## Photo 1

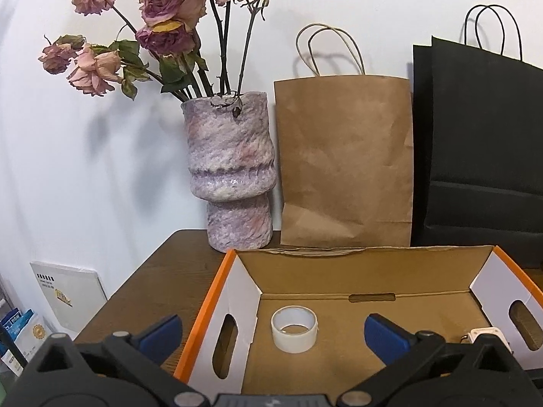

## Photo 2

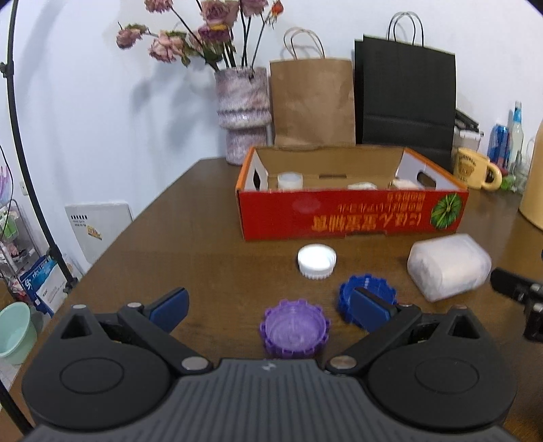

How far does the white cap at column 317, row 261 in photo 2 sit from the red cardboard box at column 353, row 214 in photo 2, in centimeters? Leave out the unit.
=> 8.3
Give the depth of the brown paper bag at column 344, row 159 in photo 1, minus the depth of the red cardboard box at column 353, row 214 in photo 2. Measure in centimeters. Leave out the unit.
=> 8.6
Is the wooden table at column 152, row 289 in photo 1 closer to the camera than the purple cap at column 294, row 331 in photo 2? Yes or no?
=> No.
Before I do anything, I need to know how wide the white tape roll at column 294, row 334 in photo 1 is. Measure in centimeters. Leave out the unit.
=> 4.3
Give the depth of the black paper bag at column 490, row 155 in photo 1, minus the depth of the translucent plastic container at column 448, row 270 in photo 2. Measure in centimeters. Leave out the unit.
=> 9.6
